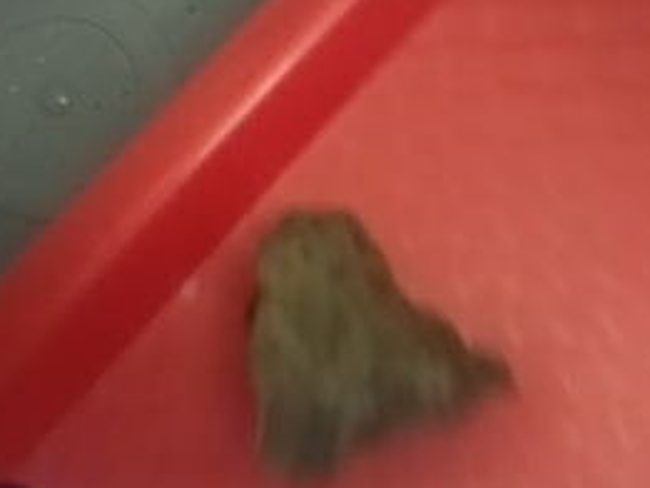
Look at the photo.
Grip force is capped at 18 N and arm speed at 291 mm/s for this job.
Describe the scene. A blurry, irregular brown lump that looks like a rock sits in a red tray with a raised rim. Beyond the rim, at the top left, is a grey surface with faint round markings and small specks.
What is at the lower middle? It is an irregular brown lump that looks like a rock.
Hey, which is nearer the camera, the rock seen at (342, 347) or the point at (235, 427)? The rock seen at (342, 347).
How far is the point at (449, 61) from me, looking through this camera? 14.0 centimeters.
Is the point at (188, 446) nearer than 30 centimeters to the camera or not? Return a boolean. True
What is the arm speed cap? 291 mm/s
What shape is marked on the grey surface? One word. Circle
